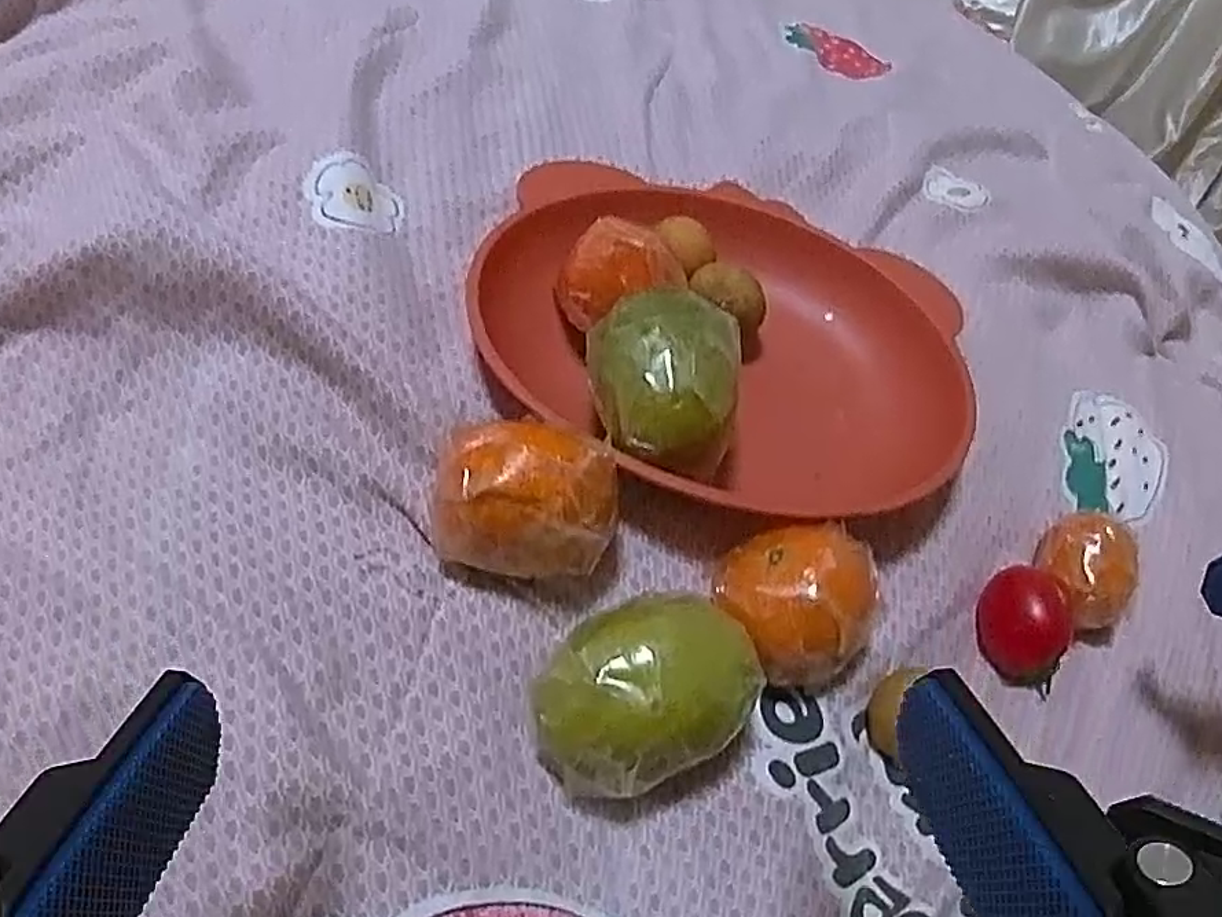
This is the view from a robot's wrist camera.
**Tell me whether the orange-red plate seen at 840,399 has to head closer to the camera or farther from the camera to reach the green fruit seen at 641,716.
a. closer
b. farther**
a

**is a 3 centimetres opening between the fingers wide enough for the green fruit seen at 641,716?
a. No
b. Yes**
a

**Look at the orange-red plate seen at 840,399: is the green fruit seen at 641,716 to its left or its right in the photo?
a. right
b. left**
b

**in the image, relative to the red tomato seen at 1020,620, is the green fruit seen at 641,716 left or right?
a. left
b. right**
a

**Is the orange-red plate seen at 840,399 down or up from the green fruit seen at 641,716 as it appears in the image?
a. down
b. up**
b

